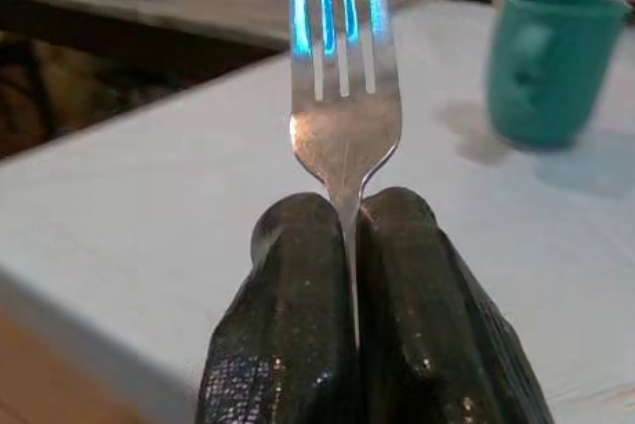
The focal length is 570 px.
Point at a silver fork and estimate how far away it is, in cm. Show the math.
Location: (344, 137)
Opposite edges: (290, 130), (401, 130)
Size in pixels = 401 - 290 = 111 px
Real size ≈ 2.3 cm
Depth = focal length × real size / size in pixels = 570 × 2.3 / 111 = 11.8 cm
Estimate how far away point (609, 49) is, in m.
0.341
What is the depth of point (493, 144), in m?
0.391
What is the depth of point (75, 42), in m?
0.846
